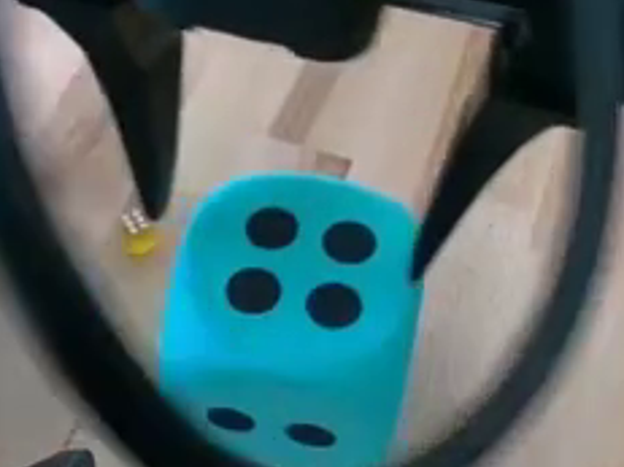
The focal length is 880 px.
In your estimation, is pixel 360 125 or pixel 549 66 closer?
pixel 549 66

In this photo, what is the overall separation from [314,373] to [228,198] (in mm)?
70

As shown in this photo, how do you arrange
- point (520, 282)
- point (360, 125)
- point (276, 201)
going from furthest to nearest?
point (360, 125)
point (520, 282)
point (276, 201)

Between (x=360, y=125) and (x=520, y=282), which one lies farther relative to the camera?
(x=360, y=125)

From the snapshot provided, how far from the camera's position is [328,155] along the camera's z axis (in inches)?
16.36

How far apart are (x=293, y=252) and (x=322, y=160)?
13.8 cm

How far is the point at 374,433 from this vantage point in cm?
27.8

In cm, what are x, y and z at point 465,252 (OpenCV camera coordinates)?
(6.7, 0.9, 38.3)

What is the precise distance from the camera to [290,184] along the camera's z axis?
0.981 ft

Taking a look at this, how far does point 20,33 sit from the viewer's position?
0.46 meters

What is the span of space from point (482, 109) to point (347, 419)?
10.6 centimetres

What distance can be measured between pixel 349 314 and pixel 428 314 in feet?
0.34

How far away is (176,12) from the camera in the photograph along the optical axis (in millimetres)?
176

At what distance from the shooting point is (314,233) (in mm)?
287

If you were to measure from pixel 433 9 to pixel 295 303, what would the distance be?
96mm

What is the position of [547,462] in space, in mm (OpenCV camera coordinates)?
(89, 87, 323)

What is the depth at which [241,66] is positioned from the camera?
45.0cm

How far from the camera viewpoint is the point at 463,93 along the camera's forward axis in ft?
1.45

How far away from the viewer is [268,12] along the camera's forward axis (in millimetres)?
171

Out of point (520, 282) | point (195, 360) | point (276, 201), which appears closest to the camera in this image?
point (195, 360)

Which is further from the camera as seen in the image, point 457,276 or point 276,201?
point 457,276

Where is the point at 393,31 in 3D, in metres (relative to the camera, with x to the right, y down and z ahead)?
(0.042, -0.104, 0.470)

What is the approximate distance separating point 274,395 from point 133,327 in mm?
109
